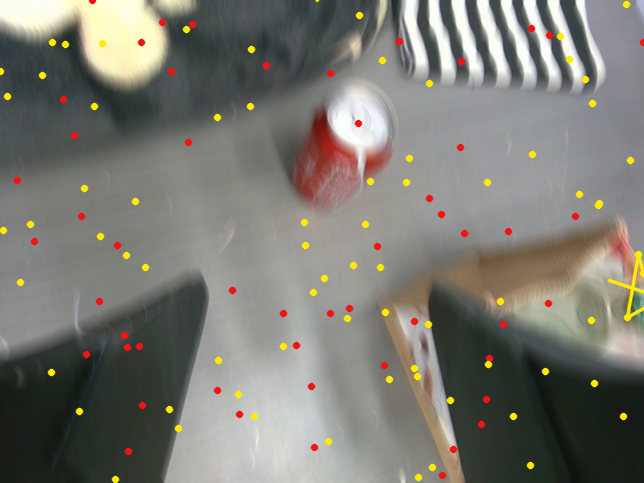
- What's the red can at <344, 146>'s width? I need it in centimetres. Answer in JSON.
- {"value_cm": 6.1}
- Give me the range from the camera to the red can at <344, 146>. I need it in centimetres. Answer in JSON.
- {"value_cm": 27.6}
